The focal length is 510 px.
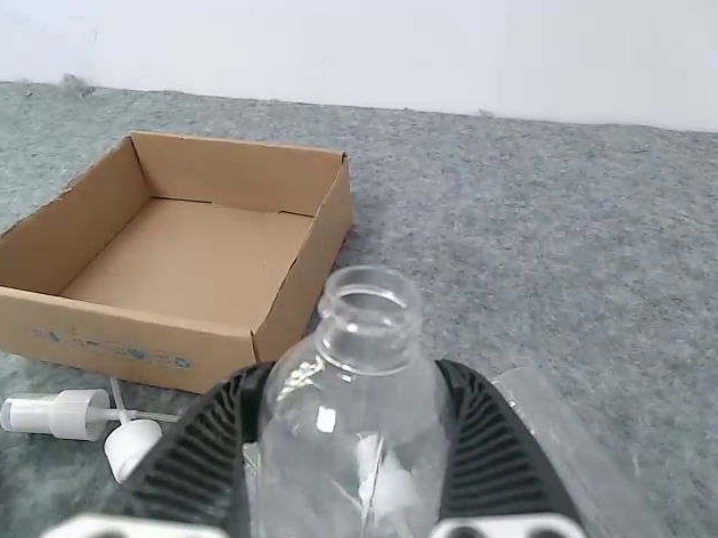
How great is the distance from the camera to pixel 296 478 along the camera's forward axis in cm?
10.7

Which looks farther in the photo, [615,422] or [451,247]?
[451,247]

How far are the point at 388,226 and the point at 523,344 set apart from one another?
12.5 centimetres

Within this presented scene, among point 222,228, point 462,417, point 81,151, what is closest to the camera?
point 462,417

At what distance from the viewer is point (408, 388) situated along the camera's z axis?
0.11 meters

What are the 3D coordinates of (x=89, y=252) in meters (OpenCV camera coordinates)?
(-0.173, -0.011, 0.336)

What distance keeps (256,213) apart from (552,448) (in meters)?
0.24

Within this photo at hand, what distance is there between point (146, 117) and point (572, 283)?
1.316 ft

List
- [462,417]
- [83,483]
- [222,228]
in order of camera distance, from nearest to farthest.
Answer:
1. [462,417]
2. [83,483]
3. [222,228]

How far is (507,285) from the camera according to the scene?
30.7 cm

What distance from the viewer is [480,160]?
40.4cm

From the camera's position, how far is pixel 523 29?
40.3cm

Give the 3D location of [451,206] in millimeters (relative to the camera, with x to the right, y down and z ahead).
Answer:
(66, -44, 363)

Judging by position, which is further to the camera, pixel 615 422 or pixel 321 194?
pixel 321 194

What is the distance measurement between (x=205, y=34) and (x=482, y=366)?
393 millimetres

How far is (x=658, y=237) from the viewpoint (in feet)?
1.08

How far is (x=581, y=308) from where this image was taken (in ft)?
0.95

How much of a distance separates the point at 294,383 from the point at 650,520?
0.18 m

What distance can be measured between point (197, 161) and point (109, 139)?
0.15m

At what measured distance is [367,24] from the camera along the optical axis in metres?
0.43

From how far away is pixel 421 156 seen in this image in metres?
0.41

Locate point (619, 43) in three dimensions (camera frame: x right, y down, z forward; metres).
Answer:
(0.201, -0.174, 0.393)

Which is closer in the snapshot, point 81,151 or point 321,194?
point 321,194
